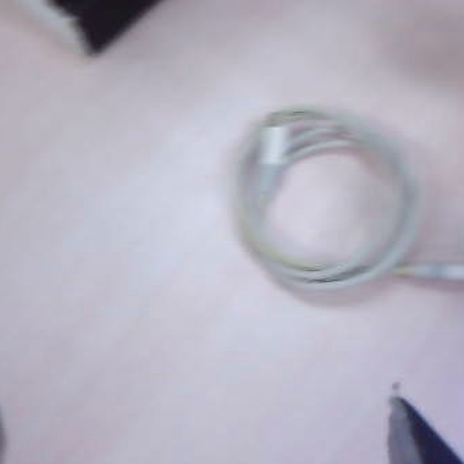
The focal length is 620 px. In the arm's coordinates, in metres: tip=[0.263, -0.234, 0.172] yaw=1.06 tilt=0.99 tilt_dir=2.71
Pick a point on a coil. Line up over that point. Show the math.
Coil: pixel (328, 197)
Spot straight below the gripper: (269, 460)
Error right in the image ≈ 0.026 m
Error up in the image ≈ 0.101 m
Image right, in the arm's axes = (cos(yaw), sin(yaw)) = (cos(1.06), sin(1.06)) = (0.489, 0.872)
Image up, in the arm's axes = (-sin(yaw), cos(yaw)) = (-0.872, 0.489)
Move = error right · image right + error up · image up = 0.026 · (0.489, 0.872) + 0.101 · (-0.872, 0.489) = (-0.075, 0.072) m
Goal = tip + move = (0.263, -0.234) + (-0.075, 0.072) = (0.188, -0.162) m
Length of the move = √((-0.075)² + 0.072²) = 0.104 m
Lined up to begin with (within 0.02 m)? 0.104 ≥ 0.02, so no
